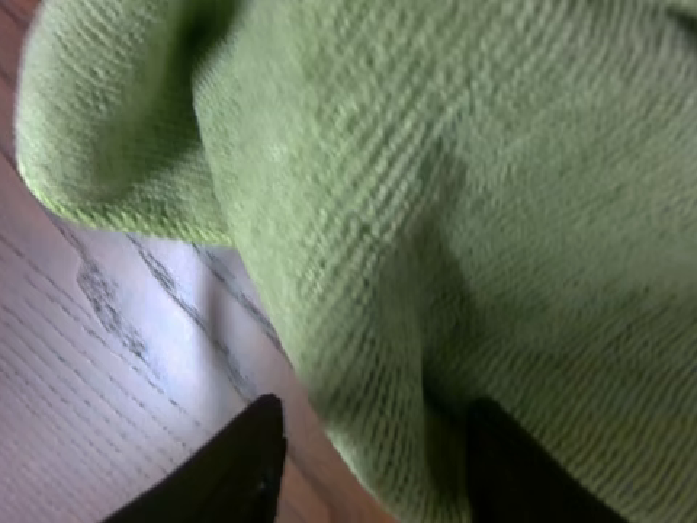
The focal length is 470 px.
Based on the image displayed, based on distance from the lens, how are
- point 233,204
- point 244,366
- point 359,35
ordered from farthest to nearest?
1. point 244,366
2. point 233,204
3. point 359,35

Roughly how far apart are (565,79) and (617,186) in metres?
0.024

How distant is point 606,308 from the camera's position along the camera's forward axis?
99 mm

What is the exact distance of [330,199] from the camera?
0.270ft

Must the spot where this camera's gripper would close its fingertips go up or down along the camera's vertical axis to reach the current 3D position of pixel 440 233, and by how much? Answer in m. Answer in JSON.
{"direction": "up", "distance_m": 0.040}

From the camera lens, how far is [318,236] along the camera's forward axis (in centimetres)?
8.4

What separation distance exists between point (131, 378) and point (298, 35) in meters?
0.101

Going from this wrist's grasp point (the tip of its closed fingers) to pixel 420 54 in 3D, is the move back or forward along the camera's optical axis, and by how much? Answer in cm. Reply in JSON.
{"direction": "back", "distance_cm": 1.9}

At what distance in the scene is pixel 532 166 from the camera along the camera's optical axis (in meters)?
0.087

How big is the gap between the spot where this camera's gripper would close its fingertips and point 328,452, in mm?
33

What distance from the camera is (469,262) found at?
0.095m

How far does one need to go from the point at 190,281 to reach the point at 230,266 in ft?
0.038

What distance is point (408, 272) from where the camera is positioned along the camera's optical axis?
89mm

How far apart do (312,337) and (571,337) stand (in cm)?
5.7

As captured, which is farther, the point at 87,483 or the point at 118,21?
the point at 87,483

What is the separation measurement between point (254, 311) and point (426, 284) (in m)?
0.047

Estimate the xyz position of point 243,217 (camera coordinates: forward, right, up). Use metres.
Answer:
(0.097, -0.021, 0.009)

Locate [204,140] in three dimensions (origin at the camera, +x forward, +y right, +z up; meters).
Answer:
(0.103, -0.031, 0.026)

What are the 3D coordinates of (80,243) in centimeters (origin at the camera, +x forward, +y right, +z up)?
(12.6, -6.9, 0.5)

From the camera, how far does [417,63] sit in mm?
76

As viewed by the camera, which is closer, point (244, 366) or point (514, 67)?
point (514, 67)

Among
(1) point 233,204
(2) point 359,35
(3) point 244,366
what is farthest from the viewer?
(3) point 244,366

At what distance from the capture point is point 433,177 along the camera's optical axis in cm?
8.4

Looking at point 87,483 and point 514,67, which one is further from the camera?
point 87,483

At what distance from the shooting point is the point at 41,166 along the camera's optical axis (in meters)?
0.099

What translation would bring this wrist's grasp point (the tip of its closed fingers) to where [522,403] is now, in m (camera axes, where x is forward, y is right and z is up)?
(0.007, 0.034, 0.003)

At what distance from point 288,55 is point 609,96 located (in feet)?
0.188
